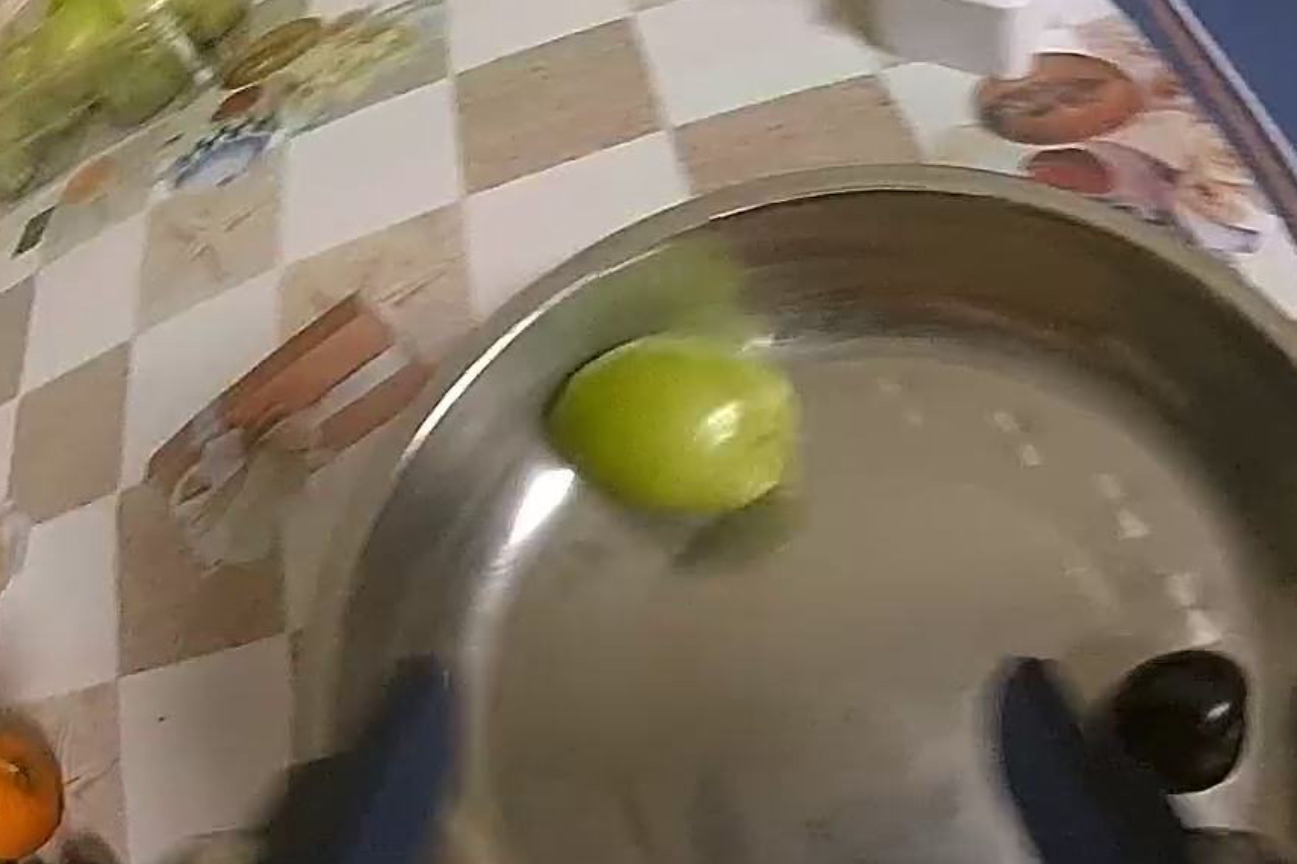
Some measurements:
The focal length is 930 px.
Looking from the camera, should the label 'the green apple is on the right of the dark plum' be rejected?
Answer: Yes
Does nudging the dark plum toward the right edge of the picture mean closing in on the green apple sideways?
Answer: No
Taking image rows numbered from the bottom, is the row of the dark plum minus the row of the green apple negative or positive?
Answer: Negative
